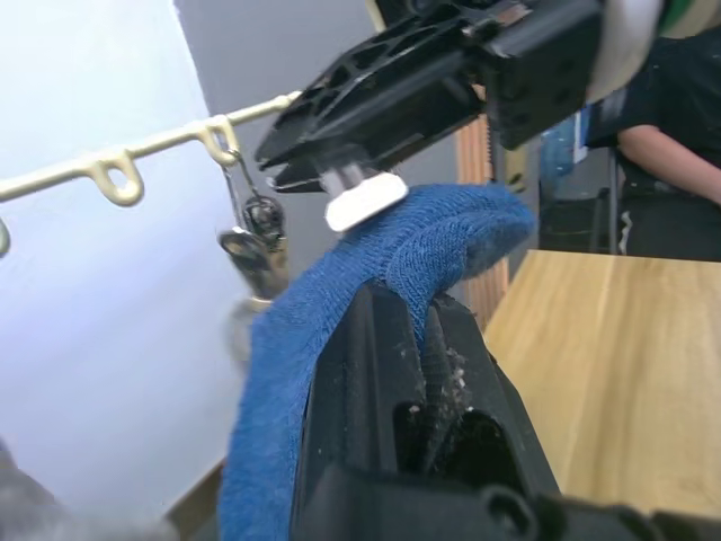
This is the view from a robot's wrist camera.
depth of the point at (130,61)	0.786 m
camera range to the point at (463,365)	0.069 m
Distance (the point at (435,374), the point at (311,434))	0.021 m
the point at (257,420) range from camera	0.101 m
